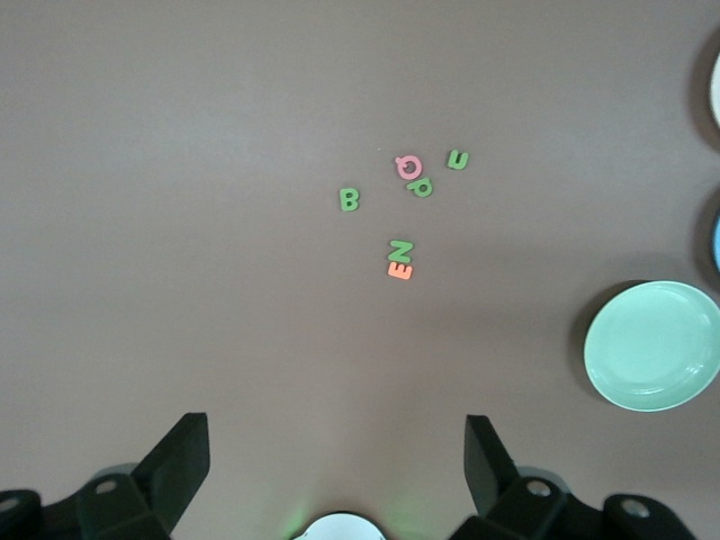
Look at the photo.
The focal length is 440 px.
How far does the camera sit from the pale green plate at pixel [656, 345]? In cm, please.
64.2
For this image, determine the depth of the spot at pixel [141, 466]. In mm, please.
117
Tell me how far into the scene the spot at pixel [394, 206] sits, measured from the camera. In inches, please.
24.6
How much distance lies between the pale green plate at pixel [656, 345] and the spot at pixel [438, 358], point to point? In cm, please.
32.3
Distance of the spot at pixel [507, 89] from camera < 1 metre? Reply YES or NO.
YES
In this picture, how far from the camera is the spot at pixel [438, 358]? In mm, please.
667
